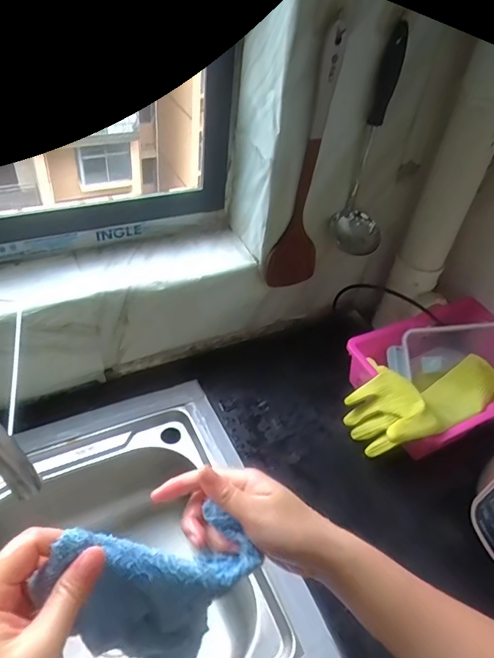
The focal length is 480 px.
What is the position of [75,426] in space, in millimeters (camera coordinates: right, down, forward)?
(-261, 149, 734)

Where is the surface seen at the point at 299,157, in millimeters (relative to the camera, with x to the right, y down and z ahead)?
(70, -230, 645)

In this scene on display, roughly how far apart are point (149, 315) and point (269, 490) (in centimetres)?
41.4

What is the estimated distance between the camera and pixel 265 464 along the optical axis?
693 mm

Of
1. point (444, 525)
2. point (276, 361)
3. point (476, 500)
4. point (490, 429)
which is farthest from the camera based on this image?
point (276, 361)

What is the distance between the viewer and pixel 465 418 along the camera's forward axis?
692 millimetres

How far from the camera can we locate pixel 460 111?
2.087 feet

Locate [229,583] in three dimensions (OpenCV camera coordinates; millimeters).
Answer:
(-12, 184, 347)

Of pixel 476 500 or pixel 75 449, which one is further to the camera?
pixel 75 449

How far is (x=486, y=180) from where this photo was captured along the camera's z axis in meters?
0.850

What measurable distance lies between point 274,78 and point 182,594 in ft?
1.823

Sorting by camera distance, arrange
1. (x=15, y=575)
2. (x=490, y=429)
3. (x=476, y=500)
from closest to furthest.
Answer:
(x=15, y=575) → (x=476, y=500) → (x=490, y=429)

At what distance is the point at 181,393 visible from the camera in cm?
76.6

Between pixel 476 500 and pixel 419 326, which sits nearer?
pixel 476 500

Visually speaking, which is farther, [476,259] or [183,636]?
[476,259]

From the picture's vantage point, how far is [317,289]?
844mm

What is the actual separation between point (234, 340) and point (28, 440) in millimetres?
367

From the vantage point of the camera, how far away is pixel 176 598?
331 mm

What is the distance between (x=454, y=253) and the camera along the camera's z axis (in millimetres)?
1117

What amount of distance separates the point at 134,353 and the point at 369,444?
1.263 ft

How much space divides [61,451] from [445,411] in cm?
56.3

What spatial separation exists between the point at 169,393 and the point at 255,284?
0.725 ft

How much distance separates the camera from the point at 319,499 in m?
0.667
